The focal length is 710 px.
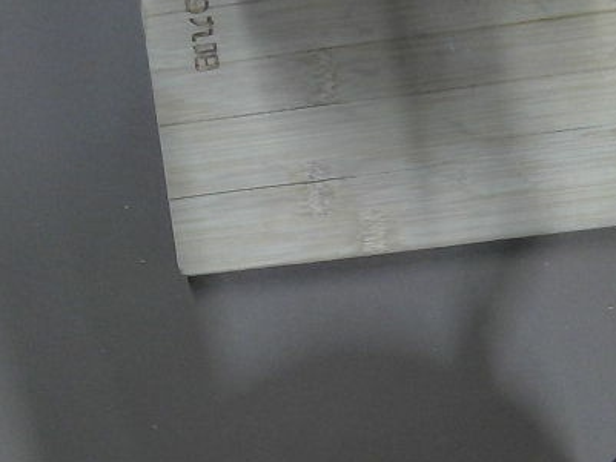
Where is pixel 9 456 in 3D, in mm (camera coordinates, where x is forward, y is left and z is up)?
(328, 141, -107)

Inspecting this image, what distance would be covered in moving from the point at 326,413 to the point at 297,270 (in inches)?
2.66

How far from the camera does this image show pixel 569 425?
323 millimetres

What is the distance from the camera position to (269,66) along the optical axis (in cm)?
29.5

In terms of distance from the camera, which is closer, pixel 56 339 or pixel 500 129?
pixel 500 129

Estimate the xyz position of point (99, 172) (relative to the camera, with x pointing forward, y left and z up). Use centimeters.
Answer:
(31.7, 9.4, 2.6)

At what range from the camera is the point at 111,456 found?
328 millimetres

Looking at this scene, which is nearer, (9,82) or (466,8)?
(466,8)

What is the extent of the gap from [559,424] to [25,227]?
25.8 centimetres

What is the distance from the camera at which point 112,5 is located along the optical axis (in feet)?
1.019

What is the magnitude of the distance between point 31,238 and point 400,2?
0.627ft

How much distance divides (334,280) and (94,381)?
0.121m

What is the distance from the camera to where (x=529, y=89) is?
295 mm

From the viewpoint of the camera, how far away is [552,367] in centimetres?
32.1

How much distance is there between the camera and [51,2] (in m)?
0.311

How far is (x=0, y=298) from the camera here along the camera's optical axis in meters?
0.322

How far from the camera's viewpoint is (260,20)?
0.293 meters

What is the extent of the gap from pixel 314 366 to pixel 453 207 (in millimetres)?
95

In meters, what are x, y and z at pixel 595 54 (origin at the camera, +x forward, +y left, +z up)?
(0.293, -0.116, 0.071)

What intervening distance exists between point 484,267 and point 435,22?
0.107 metres

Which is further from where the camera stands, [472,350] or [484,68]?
[472,350]
